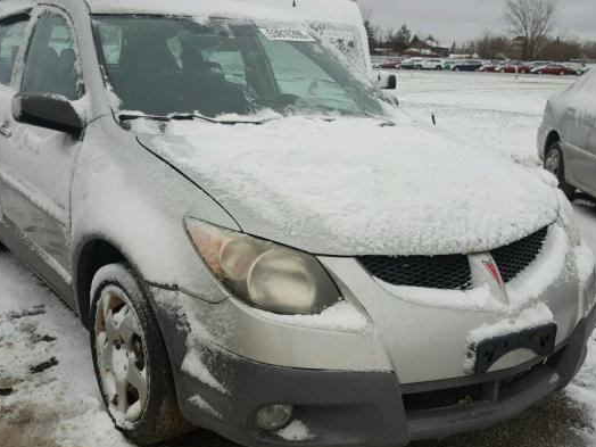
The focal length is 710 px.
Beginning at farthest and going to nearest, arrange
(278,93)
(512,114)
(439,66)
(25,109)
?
(439,66), (512,114), (278,93), (25,109)

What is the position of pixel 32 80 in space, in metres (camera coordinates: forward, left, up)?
(3.42, 1.30, 0.70)

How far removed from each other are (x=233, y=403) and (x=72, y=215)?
108 centimetres

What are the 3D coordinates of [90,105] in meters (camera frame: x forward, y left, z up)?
(2.81, 0.83, 0.47)

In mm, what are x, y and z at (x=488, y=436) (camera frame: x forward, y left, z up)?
(2656, -714, -798)

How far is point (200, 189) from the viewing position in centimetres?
224

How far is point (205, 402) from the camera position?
83.0 inches

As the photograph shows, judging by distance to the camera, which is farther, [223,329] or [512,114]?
[512,114]

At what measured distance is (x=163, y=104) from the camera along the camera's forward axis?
2.93 metres

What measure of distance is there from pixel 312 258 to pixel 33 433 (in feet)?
4.31

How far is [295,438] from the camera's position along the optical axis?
205 cm

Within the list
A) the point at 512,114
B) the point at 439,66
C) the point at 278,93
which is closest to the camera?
the point at 278,93

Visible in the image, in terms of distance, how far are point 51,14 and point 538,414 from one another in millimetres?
2837

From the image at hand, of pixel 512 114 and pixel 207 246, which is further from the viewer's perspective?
pixel 512 114

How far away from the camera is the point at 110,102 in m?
2.79

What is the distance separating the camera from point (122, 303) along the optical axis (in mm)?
2462

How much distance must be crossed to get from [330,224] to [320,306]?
25 cm

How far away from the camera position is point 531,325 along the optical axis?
2.20m

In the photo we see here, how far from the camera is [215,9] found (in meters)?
3.59

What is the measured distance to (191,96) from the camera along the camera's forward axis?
305 cm

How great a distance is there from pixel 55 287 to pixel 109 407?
777mm

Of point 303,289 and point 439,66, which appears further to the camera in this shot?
point 439,66

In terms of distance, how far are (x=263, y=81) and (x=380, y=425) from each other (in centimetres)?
196
